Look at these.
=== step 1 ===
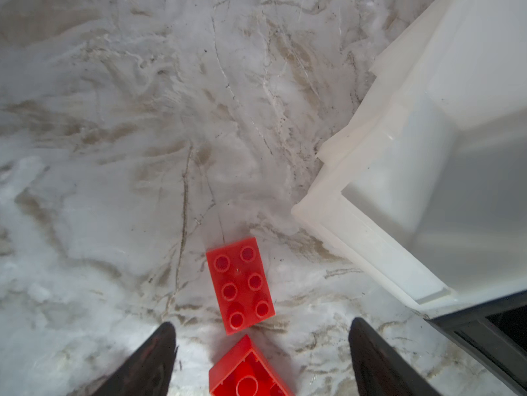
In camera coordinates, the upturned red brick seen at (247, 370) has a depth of 12.4 centimetres.
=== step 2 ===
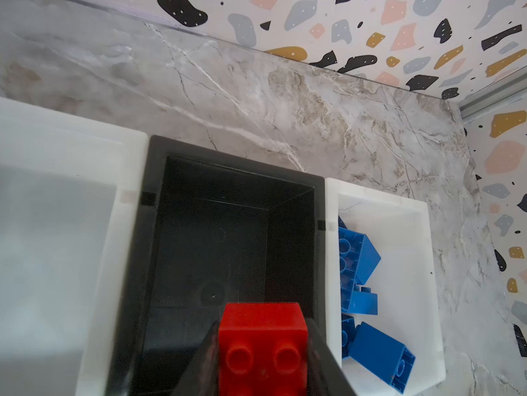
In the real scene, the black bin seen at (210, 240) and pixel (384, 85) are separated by 35.5 centimetres, point to point.
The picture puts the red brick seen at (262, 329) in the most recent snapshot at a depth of 7.3 centimetres.
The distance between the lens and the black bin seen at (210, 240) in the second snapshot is 19.7 centimetres.
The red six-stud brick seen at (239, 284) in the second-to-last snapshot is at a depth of 13.3 centimetres.
